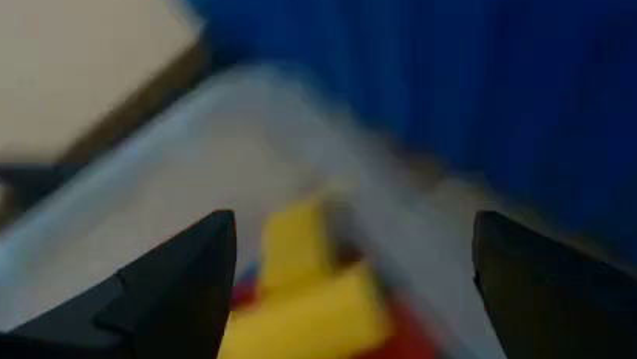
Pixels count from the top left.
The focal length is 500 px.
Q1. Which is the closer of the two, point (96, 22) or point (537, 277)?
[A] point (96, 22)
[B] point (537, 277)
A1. B

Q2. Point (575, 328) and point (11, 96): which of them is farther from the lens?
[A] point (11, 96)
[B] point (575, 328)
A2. A

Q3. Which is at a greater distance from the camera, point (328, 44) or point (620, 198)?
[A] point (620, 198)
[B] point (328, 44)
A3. B

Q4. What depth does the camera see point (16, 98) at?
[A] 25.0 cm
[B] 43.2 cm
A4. B

